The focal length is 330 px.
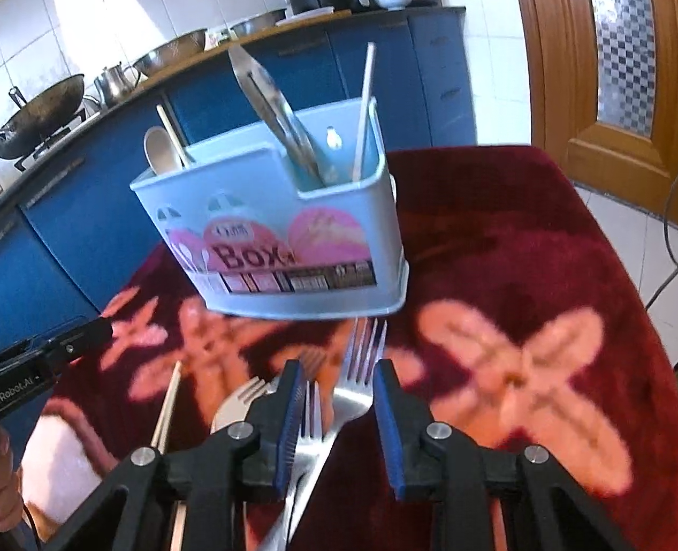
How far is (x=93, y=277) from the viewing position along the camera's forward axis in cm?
57.4

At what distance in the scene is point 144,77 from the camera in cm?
76.7

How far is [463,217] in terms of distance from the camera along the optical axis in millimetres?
303

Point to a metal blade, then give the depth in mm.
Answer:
(271, 107), 203 mm

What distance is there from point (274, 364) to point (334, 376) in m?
0.048

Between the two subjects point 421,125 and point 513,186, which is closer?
point 513,186

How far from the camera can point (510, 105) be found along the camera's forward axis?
1188mm

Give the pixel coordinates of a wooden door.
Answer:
(619, 48)

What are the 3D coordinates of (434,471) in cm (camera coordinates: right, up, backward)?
(2.3, -4.6, -6.5)

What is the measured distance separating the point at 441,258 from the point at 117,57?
120.2 cm

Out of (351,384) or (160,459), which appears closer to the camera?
(160,459)

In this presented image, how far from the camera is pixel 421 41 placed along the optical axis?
0.954 m

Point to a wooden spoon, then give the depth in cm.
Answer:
(161, 150), 23.8 cm

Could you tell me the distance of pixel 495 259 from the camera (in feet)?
0.825

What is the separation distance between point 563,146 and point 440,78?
619 mm

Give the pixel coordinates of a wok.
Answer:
[41, 112]

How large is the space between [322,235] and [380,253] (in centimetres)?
3.9

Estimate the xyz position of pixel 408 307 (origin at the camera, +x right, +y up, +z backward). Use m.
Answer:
(0.052, -0.023, -0.241)

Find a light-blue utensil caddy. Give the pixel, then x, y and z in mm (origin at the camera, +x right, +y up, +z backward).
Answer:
[281,235], at (-37, 26, -207)

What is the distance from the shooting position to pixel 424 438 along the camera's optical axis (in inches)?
2.87

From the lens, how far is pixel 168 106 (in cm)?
55.9

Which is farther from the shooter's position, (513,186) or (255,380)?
(513,186)
